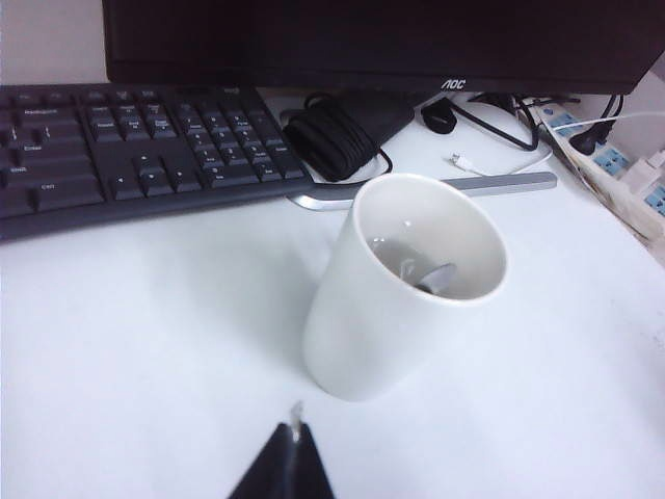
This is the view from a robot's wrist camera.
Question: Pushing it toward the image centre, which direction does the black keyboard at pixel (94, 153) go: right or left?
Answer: right

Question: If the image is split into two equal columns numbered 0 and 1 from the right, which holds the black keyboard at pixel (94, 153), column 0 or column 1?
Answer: column 1

